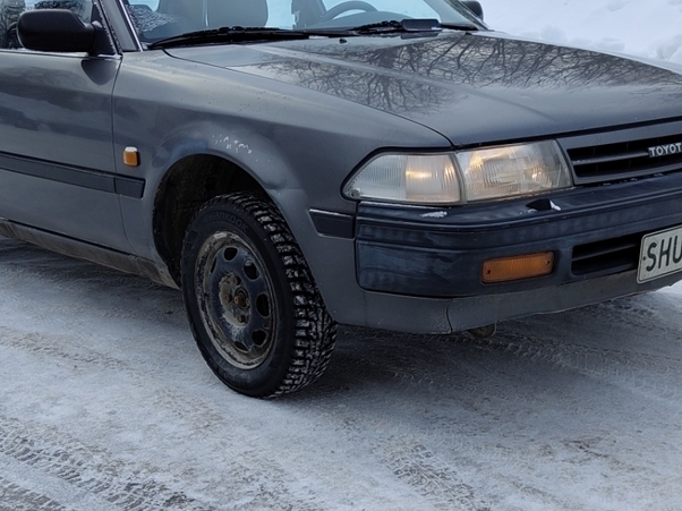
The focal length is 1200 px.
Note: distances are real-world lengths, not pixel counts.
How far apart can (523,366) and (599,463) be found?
2.60ft

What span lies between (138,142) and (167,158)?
164 mm

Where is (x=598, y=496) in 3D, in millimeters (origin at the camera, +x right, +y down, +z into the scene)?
(656, 614, 3023)

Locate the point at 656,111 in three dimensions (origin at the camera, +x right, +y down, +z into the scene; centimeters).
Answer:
(92, -42, 351)

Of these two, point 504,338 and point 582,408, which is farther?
point 504,338

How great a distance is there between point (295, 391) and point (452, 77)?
1066mm

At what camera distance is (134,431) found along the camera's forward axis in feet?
11.6

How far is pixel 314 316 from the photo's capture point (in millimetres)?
3548

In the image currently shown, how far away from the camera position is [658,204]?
3385 mm

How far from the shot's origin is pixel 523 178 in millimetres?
3200

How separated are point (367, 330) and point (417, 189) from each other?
55.2 inches

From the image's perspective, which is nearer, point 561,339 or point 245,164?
point 245,164

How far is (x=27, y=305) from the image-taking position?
4.96 metres

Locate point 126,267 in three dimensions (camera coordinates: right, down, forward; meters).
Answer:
(-0.76, 0.05, 4.26)

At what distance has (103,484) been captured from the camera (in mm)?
3178

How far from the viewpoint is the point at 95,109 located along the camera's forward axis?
4.11m

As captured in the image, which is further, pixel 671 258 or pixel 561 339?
pixel 561 339

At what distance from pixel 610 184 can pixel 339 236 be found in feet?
2.53

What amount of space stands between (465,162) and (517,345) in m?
1.21

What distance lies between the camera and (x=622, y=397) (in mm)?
3684

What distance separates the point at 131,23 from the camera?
415 centimetres
